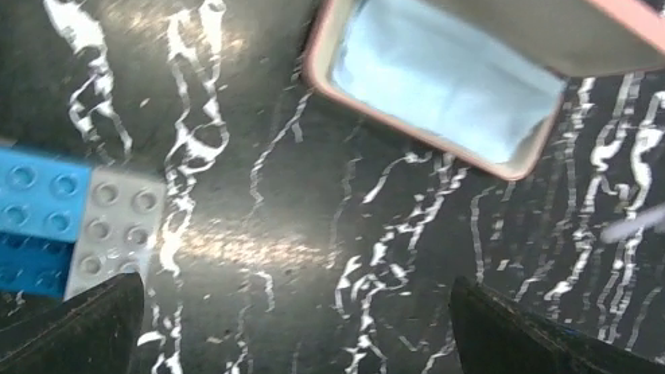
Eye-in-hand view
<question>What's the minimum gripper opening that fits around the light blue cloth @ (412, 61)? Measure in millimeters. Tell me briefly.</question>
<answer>60 millimeters, roughly.</answer>
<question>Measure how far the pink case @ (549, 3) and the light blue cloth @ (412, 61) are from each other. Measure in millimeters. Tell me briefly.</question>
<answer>approx 72 millimeters</answer>
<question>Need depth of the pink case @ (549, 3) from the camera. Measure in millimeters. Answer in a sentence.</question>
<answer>It's about 247 millimeters away.</answer>
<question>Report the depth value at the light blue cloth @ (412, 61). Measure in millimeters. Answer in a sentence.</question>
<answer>It's 289 millimeters away.</answer>
